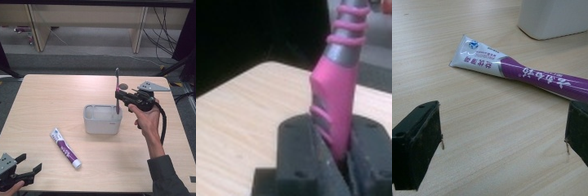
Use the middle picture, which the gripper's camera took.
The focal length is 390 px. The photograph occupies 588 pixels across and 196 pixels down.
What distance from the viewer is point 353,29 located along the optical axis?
0.295 feet

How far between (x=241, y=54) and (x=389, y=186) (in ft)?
2.79

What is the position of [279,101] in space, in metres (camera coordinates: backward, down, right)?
(-0.560, 0.006, -0.021)

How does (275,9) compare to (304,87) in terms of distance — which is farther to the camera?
(275,9)

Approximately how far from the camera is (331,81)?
90mm

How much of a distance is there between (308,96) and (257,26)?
16.45 inches

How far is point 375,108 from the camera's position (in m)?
0.51

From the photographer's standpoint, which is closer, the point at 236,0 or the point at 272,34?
the point at 236,0

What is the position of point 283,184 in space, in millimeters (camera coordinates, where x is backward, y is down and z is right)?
(-73, 16, -2)

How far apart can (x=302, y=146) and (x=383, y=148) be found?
18 mm

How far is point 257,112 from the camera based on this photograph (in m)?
0.54

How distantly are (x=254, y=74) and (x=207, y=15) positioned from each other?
0.24 metres

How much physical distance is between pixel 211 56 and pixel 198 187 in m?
0.46

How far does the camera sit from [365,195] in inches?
2.97

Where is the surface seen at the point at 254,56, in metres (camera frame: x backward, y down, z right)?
(-0.932, -0.097, -0.094)

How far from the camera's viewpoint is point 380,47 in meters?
2.26

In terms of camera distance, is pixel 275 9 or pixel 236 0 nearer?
pixel 236 0

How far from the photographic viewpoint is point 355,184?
85mm

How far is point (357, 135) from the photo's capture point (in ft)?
0.30

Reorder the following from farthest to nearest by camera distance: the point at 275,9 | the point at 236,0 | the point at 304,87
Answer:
the point at 275,9 > the point at 236,0 > the point at 304,87

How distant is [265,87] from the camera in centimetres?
60.4

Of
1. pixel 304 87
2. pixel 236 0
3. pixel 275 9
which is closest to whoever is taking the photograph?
pixel 304 87

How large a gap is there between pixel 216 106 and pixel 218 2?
33.9 centimetres
